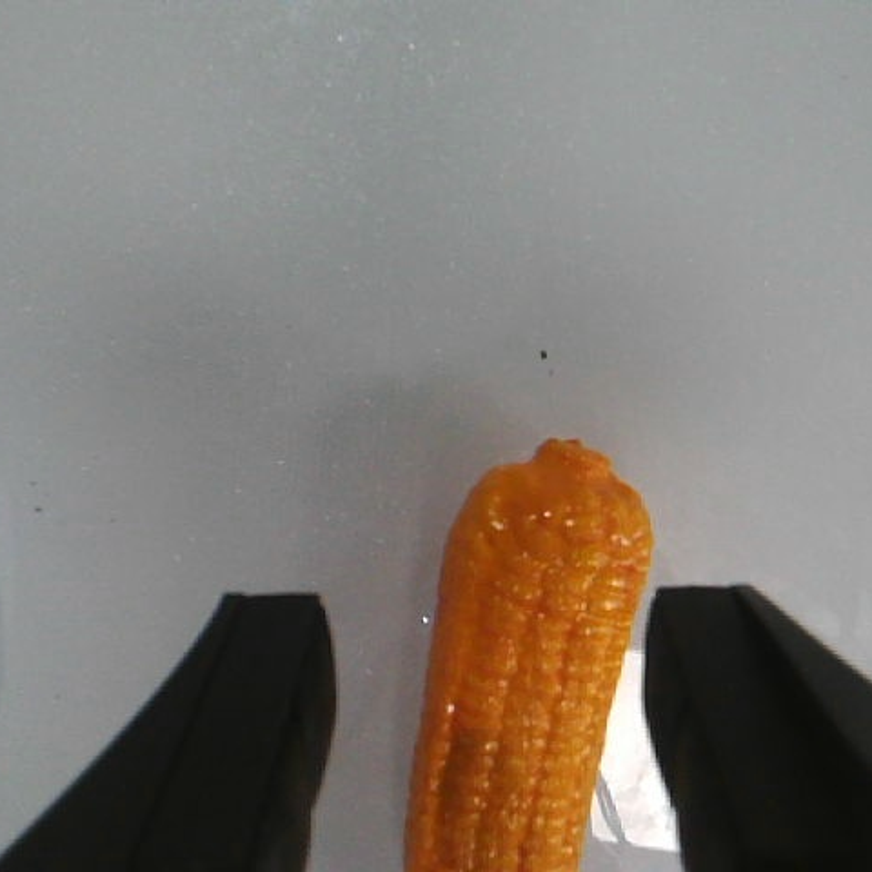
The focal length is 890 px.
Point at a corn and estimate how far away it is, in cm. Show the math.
Pixel: (549, 549)
Endpoints: (432, 644), (614, 681)
Size in pixels = √((614 - 432)² + (681 - 644)²) = 186 px
Actual size ≈ 4.0 cm
Depth = focal length · actual size / size in pixels = 890 · 4.0 / 186 = 19.1 cm
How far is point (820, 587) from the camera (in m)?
0.226
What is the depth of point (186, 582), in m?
0.238
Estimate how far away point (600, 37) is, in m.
0.232
